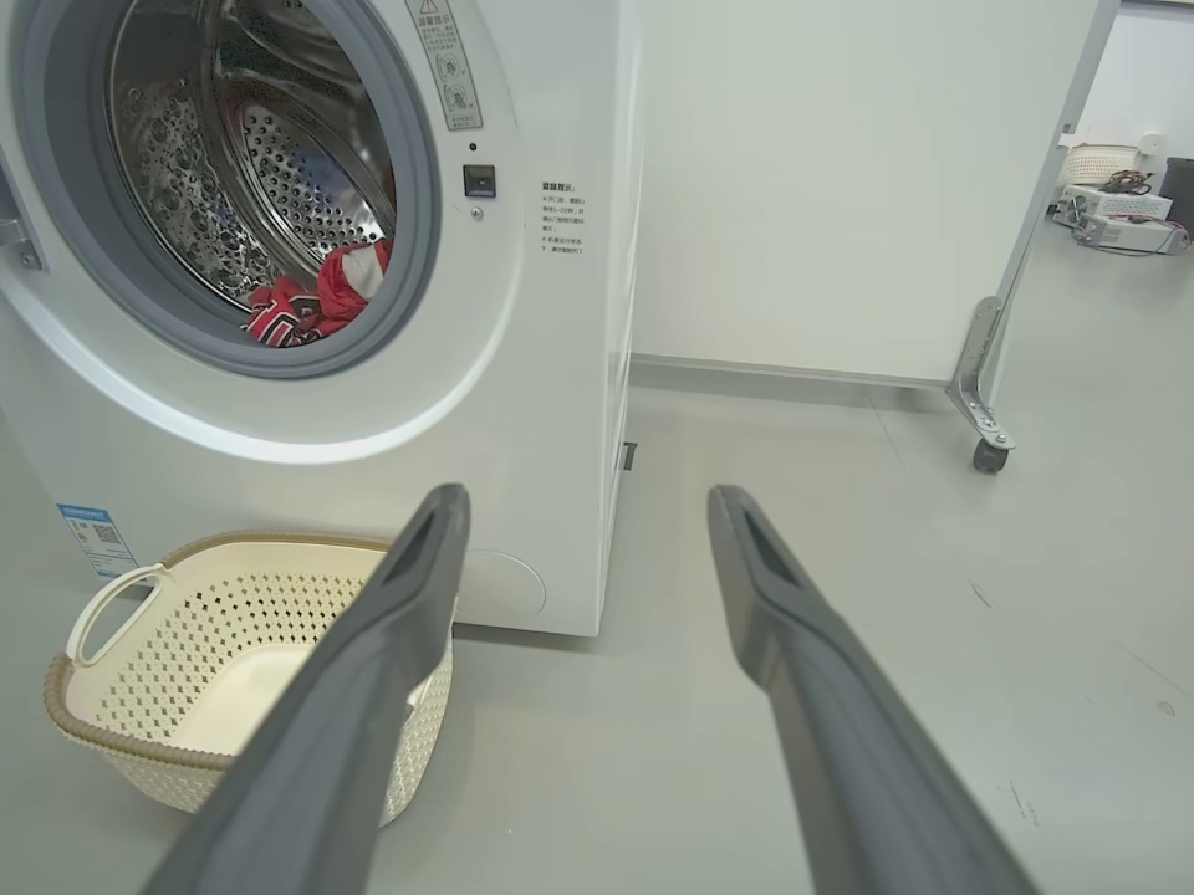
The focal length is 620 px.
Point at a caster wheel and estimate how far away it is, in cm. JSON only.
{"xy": [988, 455], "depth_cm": 90.2}
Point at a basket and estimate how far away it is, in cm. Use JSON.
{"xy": [163, 700], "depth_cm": 51.8}
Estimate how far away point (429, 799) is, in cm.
49.1
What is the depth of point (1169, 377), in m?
1.196
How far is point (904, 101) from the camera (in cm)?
79.0
